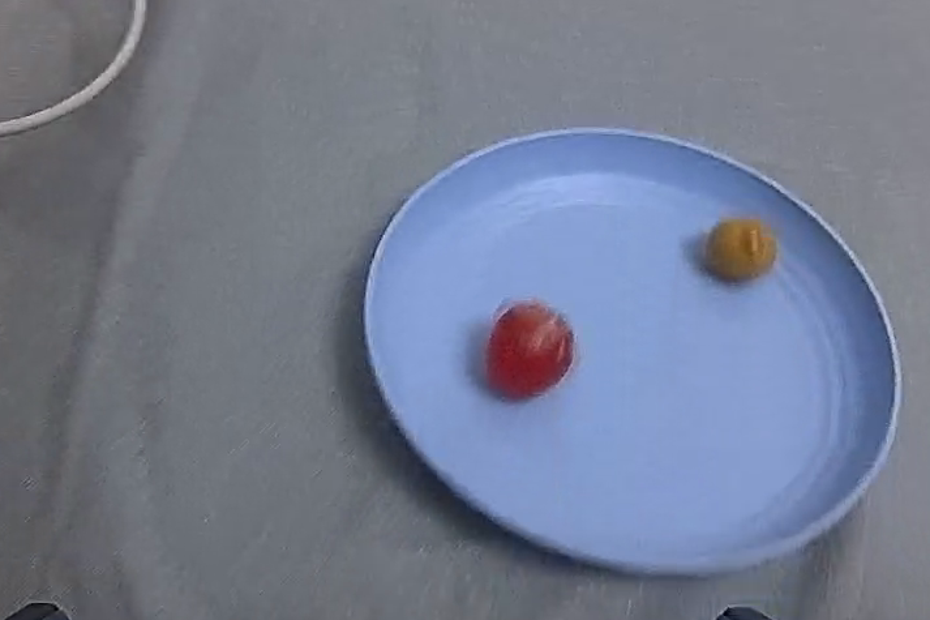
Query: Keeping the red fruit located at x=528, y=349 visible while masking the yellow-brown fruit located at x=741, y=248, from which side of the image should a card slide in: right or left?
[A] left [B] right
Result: B
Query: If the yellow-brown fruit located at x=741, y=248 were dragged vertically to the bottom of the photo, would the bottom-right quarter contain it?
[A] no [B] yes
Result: B
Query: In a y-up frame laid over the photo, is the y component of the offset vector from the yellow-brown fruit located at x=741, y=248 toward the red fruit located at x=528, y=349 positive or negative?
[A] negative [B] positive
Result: A
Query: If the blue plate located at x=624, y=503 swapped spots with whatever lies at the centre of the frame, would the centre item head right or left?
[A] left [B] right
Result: B
